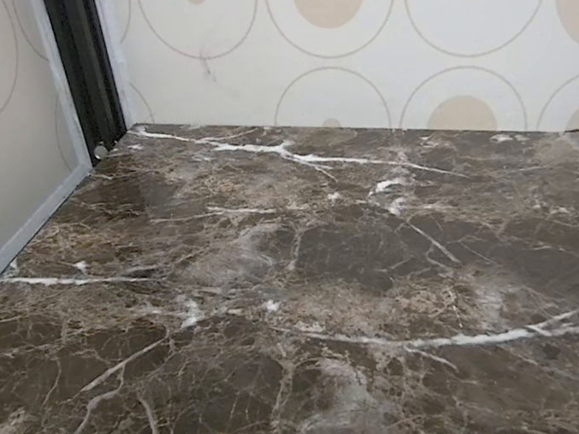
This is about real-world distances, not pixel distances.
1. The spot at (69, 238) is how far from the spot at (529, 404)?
Around 11.1 inches.
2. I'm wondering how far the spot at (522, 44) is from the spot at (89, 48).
Around 13.9 inches.
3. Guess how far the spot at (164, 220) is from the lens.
Around 15.0 inches.
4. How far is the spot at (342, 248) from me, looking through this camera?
Around 13.5 inches.
